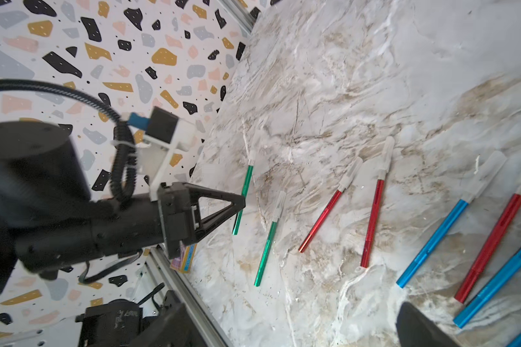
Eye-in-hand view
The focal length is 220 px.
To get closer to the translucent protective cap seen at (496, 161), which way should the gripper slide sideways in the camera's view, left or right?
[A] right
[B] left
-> A
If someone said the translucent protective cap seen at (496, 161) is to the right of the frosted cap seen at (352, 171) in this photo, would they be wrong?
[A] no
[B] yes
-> A
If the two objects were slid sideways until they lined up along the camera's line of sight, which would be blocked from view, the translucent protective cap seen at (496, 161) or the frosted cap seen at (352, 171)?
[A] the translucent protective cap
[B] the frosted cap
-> B
